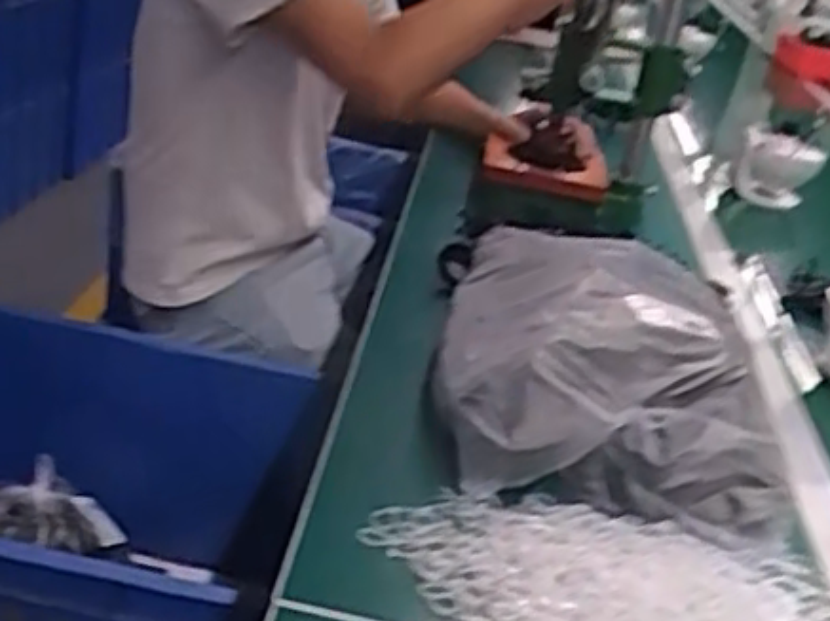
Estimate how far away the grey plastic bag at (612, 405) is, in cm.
88.6
